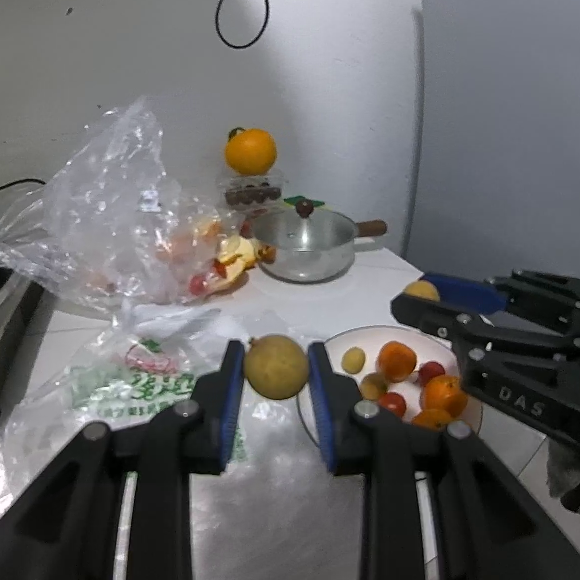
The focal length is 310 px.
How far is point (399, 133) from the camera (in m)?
0.750
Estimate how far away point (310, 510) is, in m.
0.177
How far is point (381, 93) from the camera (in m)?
0.670
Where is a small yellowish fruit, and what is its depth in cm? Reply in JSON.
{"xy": [354, 360], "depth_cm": 28.1}
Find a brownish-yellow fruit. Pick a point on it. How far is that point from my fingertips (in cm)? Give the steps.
Where the fingertips would meet: pixel (272, 354), depth ≈ 13.1 cm
Brownish-yellow fruit: pixel (276, 367), depth ≈ 10.5 cm
Forward = object depth - fingertip depth = 10.5 - 13.1 = -2.6 cm
Right of the fingertips ≈ 0.1 cm
Down from the fingertips ≈ -0.2 cm
Straight-line distance = sqrt(forward^2 + right^2 + down^2) = sqrt((-2.6)^2 + 0.1^2 + (-0.2)^2) = 2.6 cm
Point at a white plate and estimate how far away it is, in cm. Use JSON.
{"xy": [376, 340], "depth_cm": 30.6}
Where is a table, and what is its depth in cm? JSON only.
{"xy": [326, 312], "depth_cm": 38.5}
